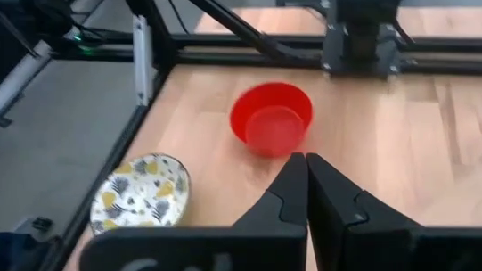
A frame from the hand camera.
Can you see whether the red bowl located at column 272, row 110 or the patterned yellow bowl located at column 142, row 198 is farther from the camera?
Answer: red bowl
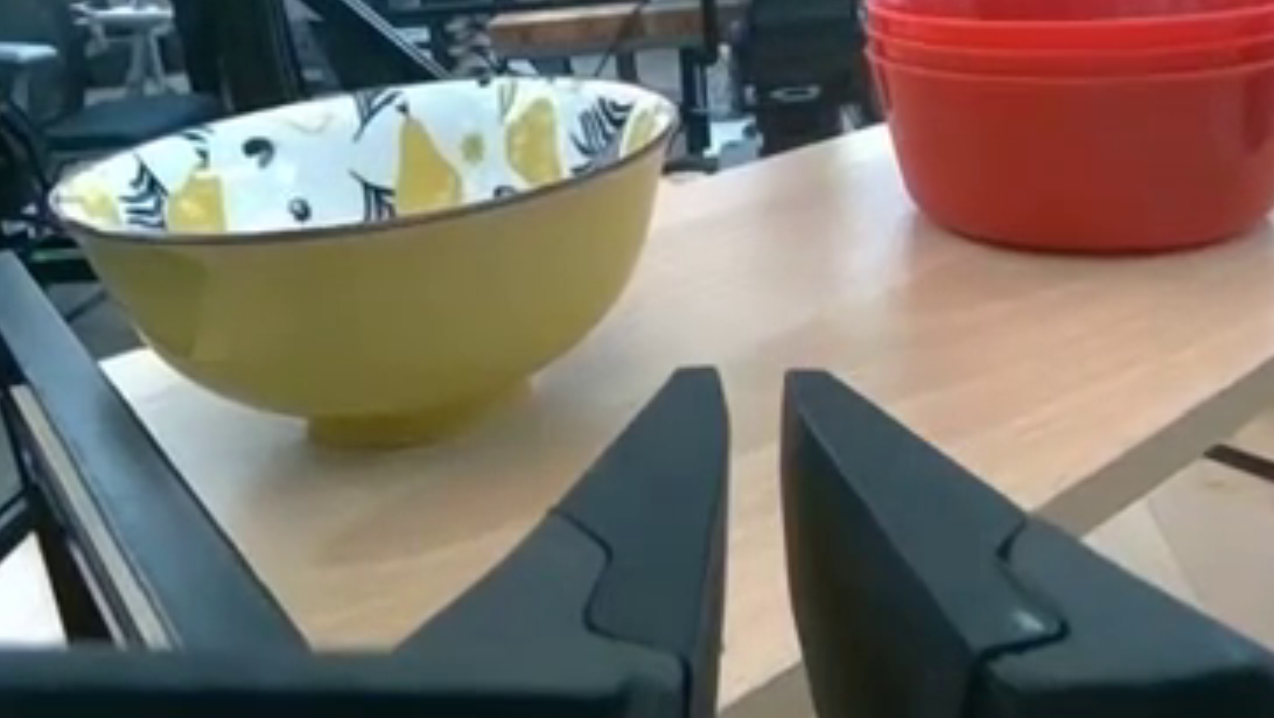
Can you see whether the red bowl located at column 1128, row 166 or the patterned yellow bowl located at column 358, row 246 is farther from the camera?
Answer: red bowl
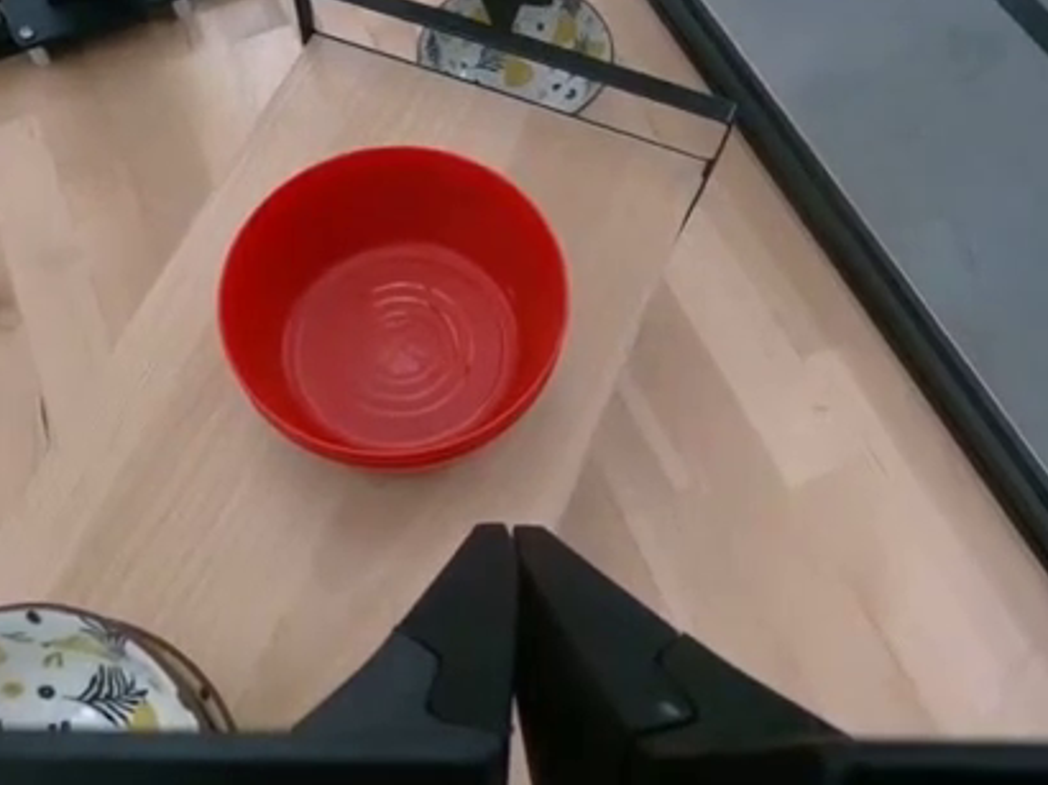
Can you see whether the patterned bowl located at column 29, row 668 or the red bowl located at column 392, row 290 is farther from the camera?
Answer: red bowl
